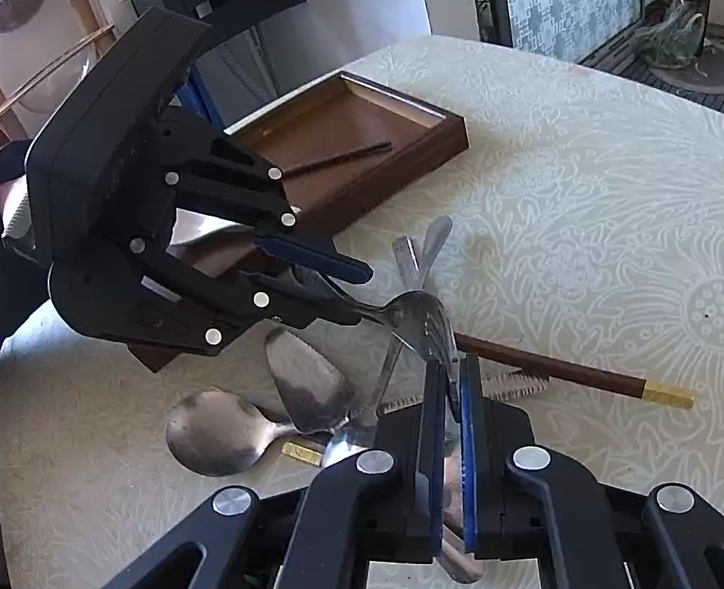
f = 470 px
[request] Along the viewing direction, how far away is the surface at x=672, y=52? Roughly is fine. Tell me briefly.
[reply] It's about 120cm away.
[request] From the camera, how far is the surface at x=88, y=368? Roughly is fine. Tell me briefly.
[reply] Approximately 31cm.
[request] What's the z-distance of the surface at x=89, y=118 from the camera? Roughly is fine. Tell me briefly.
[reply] The surface at x=89, y=118 sits about 11cm away.
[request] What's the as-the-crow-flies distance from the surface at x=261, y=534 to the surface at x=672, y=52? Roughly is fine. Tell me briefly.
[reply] About 181cm.
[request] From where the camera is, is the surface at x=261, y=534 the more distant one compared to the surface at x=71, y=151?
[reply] Nope
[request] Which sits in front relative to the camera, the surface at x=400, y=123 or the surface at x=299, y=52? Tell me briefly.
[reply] The surface at x=400, y=123, it seems.
